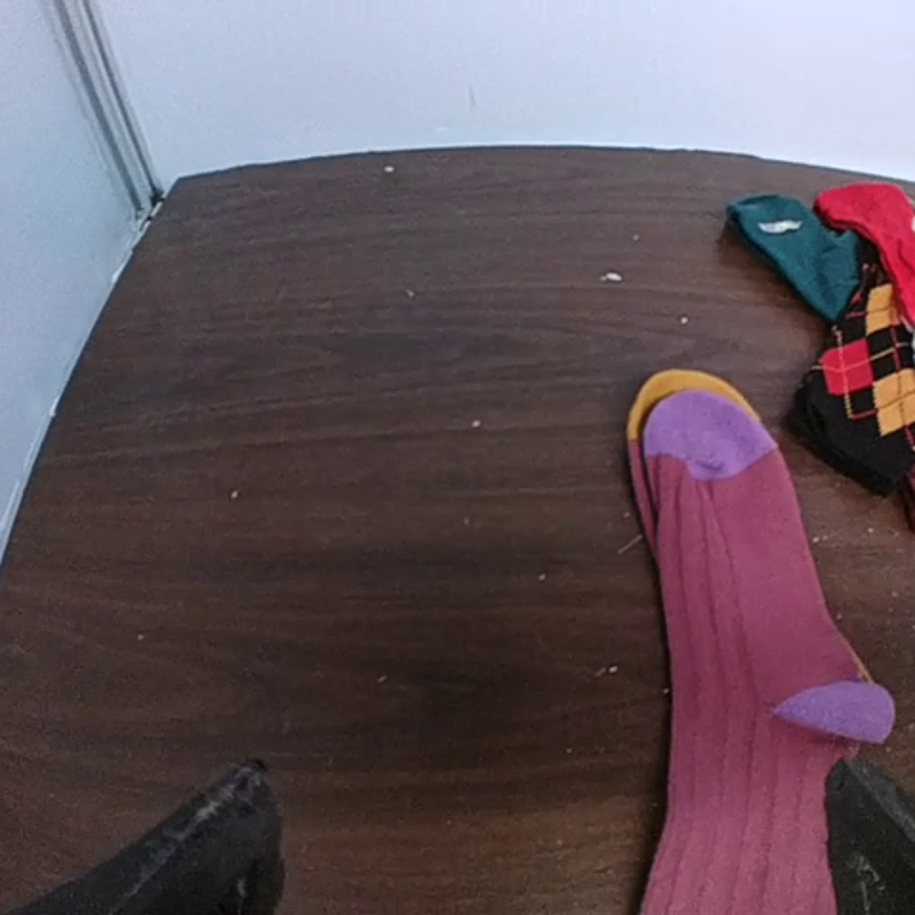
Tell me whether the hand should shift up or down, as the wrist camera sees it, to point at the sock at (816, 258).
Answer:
up
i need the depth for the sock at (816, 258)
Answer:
around 39.7 cm
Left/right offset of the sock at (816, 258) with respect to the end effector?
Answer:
17.8 cm to the right
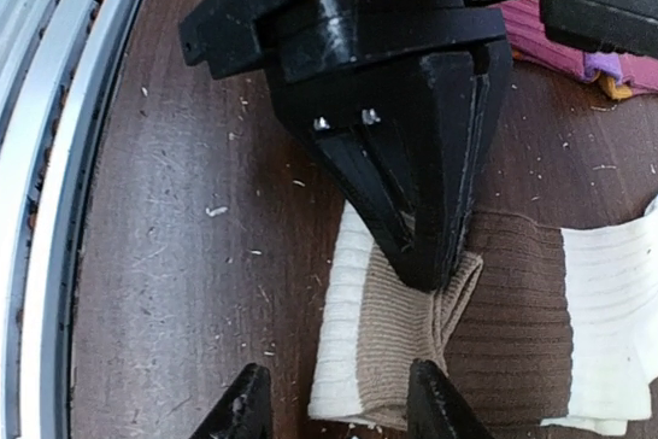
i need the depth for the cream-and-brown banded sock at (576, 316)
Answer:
around 14.5 cm
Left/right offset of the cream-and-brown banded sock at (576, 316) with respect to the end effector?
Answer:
10.1 cm to the right
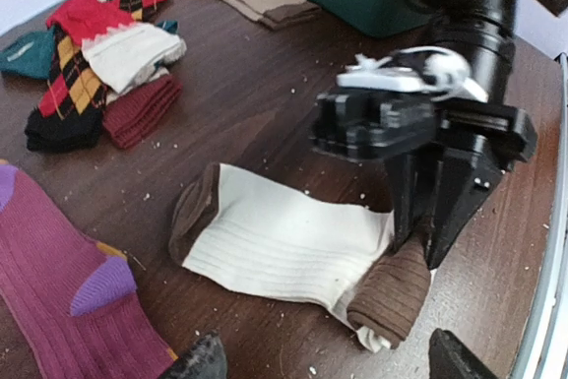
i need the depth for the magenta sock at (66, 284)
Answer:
around 15.1 cm
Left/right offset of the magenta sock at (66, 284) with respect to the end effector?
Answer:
15.7 cm to the left
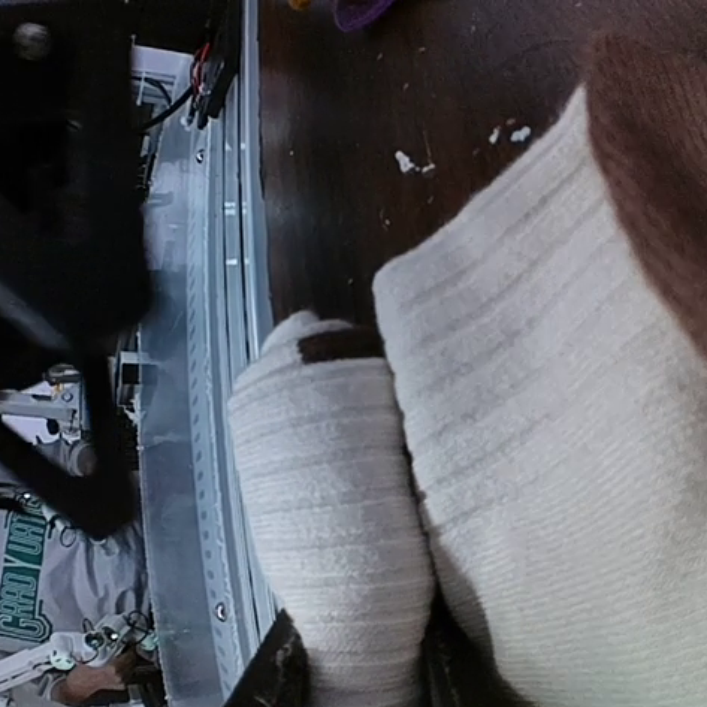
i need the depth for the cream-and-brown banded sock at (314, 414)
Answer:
around 7.7 cm
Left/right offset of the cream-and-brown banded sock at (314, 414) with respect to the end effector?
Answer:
0.8 cm to the left
